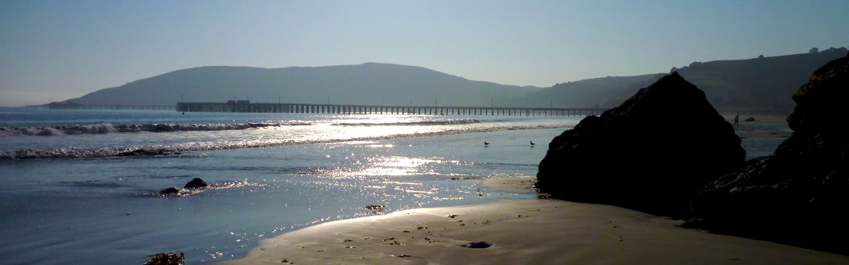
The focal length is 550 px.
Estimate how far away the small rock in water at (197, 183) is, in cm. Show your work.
Opposite edges: (184, 186), (208, 184)
Real size ≈ 37.5 cm
Size in the image = sqrt((208 - 184)^2 + (186 - 184)^2) = 24 px
Distance from the camera = focal length * real size / size in the image = 550 * 37.5 / 24 = 859.4 cm
